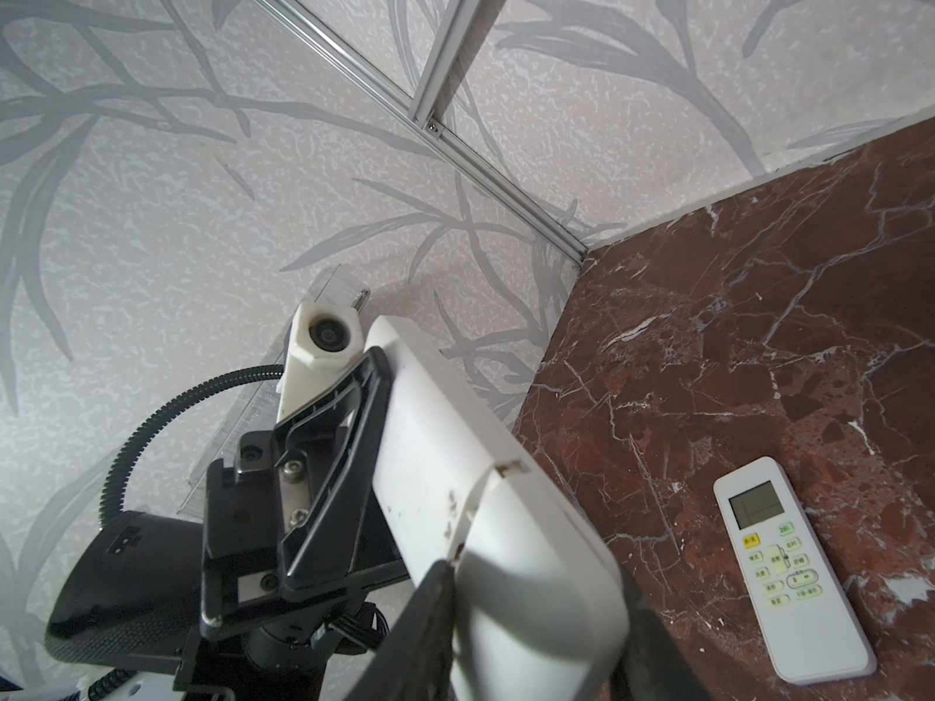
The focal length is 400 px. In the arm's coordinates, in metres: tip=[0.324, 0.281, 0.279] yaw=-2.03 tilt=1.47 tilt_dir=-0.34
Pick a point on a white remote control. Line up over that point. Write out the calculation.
White remote control: at (816, 641)
Spot straight below the gripper: below the picture
Error right in the picture ≈ -0.026 m
Error up in the picture ≈ 0.050 m
Picture right, in the arm's axes = (cos(yaw), sin(yaw)) = (cos(-2.03), sin(-2.03)) = (-0.443, -0.896)
Picture up, in the arm's axes = (-sin(yaw), cos(yaw)) = (0.896, -0.443)
Move = error right × picture right + error up × picture up = -0.026 × (-0.443, -0.896) + 0.050 × (0.896, -0.443) = (0.056, 0.001) m
Target = tip + move = (0.324, 0.281) + (0.056, 0.001) = (0.380, 0.282) m
Length of the move = √(0.056² + 0.001²) = 0.056 m
Lined up to begin with (within 0.02 m)? 0.056 ≥ 0.02, so no
